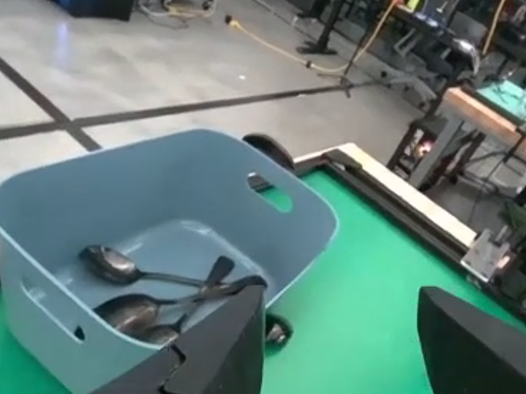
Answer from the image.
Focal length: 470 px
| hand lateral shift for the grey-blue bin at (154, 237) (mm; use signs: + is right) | -167 |
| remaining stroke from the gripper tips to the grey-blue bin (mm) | 364 |
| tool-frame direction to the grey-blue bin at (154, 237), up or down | down |
